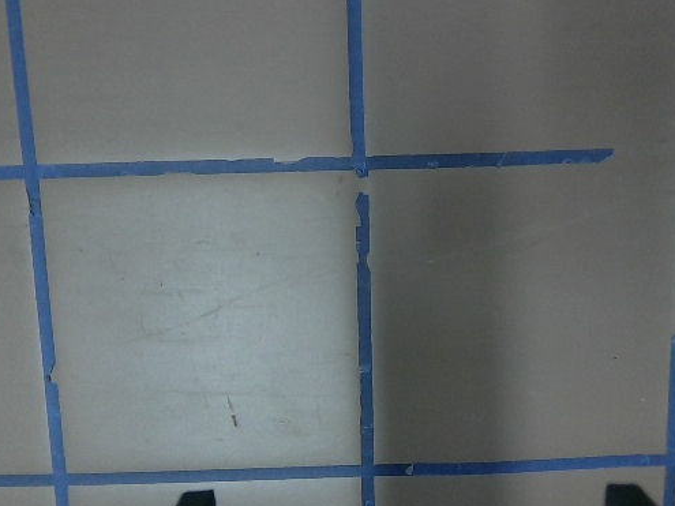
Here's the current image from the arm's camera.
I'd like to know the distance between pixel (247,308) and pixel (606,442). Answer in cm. 30.0
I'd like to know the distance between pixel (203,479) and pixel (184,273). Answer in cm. 16.4
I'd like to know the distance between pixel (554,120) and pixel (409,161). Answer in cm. 10.9
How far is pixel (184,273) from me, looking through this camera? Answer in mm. 478
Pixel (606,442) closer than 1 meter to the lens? Yes
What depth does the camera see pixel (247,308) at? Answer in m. 0.480
